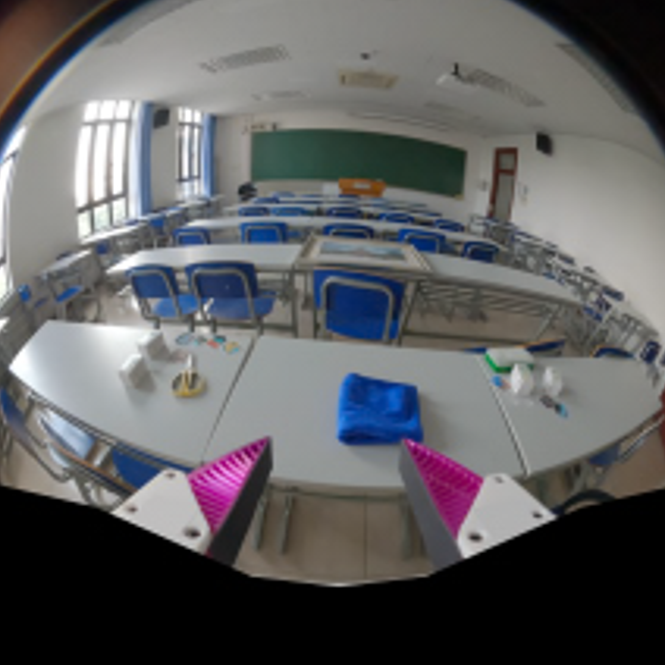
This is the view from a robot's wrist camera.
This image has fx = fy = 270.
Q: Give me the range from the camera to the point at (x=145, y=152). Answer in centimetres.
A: 309.6 centimetres
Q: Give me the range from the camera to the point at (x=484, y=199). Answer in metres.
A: 5.553 metres
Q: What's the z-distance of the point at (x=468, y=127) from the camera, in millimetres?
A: 4458 millimetres
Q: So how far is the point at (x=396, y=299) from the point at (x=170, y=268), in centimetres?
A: 110.8 centimetres
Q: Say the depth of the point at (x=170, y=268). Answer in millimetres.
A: 1198 millimetres
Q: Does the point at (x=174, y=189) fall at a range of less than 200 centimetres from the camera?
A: no
